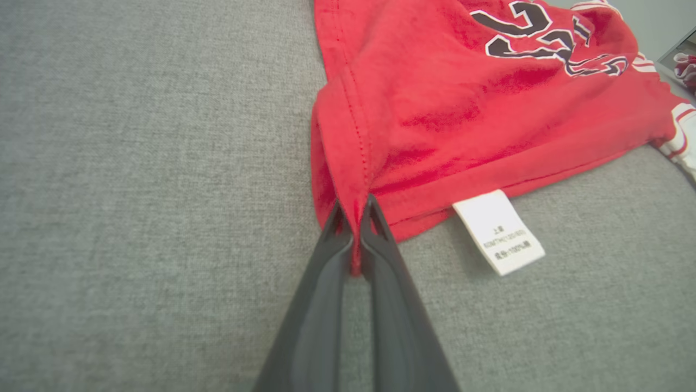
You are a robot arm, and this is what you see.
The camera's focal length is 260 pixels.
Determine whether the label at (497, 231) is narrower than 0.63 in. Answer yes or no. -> No
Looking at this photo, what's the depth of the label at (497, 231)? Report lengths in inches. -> 4.3 in
